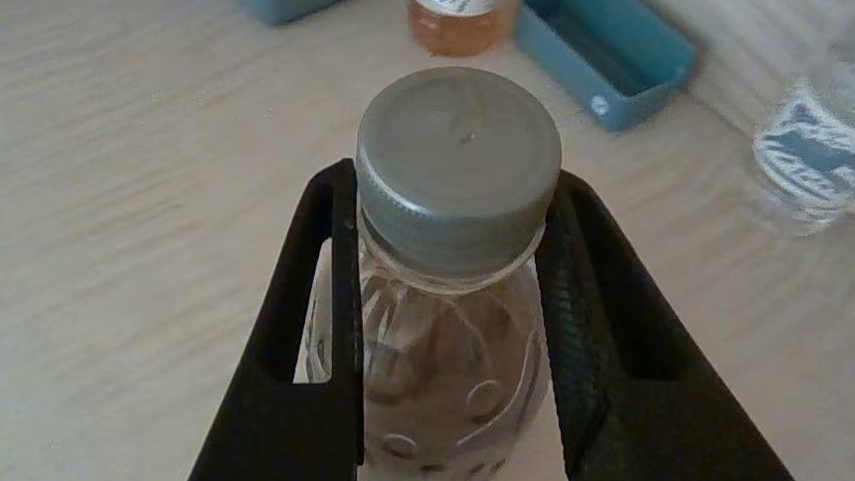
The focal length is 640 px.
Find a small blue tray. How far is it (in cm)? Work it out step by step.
Location: (604, 46)
Edge pixels: (562, 88), (644, 2)
Size in pixels = sqrt((644 - 562)^2 + (88 - 2)^2) = 119 px
True size: about 7.7 cm
Depth = focal length * true size / size in pixels = 640 * 7.7 / 119 = 41.4 cm
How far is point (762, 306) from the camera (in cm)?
34.7
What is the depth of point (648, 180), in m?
0.396
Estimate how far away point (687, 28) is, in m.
0.420
